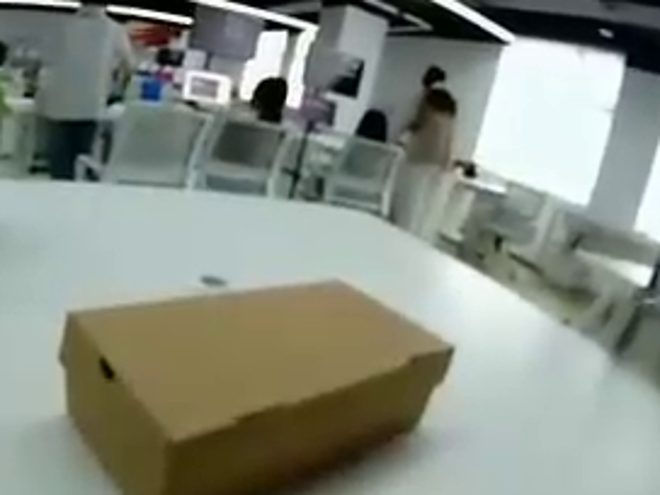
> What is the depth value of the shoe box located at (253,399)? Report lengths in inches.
Its depth is about 12 inches.
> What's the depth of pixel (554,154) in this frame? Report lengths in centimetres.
Roughly 518 centimetres.
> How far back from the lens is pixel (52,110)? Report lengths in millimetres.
Estimated at 2432 millimetres.
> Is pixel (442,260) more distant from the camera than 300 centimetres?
No.
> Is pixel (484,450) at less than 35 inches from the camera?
Yes.
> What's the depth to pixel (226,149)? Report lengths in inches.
The camera is 104 inches from pixel (226,149).
